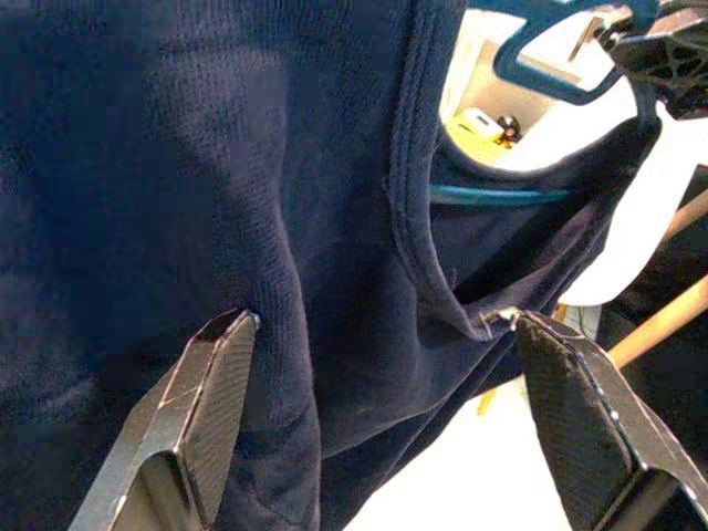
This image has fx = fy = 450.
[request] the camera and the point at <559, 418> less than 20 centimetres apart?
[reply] yes
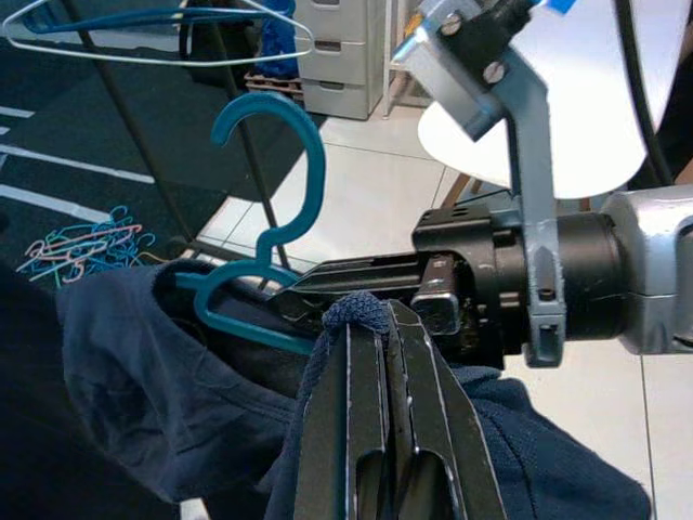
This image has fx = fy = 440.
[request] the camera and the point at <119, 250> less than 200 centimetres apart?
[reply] yes
